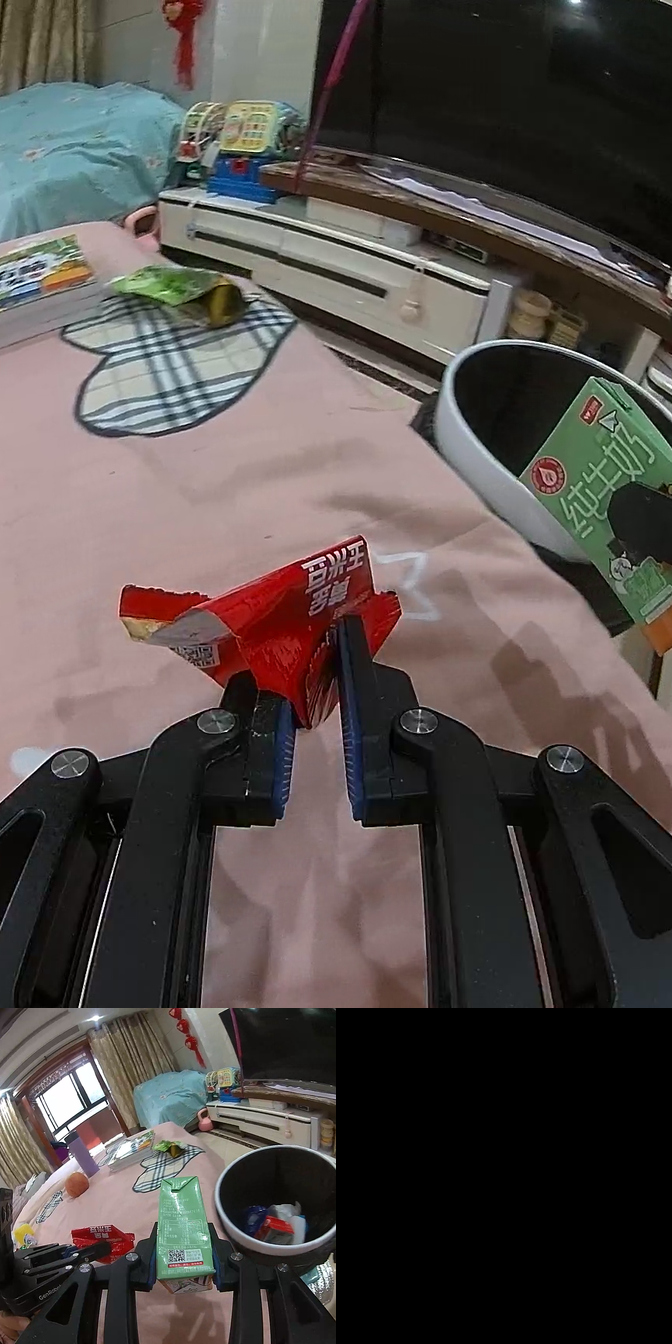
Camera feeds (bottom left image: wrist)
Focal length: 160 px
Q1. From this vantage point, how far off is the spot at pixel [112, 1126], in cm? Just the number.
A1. 367.4

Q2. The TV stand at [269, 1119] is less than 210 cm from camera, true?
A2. yes

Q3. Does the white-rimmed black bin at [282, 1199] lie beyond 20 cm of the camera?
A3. yes

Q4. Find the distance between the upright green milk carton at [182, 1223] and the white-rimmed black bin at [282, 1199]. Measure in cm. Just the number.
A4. 28.5

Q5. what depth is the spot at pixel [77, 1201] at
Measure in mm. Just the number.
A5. 474

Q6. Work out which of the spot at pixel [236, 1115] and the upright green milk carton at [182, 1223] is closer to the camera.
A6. upright green milk carton at [182, 1223]

